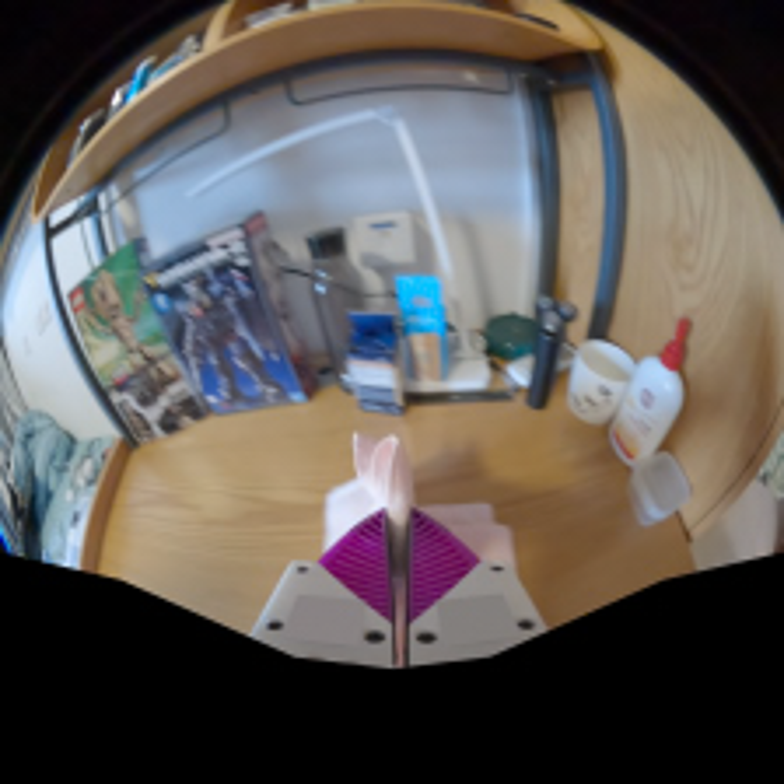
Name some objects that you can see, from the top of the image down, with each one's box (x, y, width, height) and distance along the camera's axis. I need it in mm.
- robot model kit box: [144, 224, 168, 189]; 351 mm
- clear plastic container: [308, 228, 56, 150]; 391 mm
- blue box: [396, 276, 52, 106]; 388 mm
- blue box: [346, 312, 60, 101]; 391 mm
- dark green round object: [486, 315, 50, 45]; 499 mm
- white cup: [567, 340, 70, 84]; 333 mm

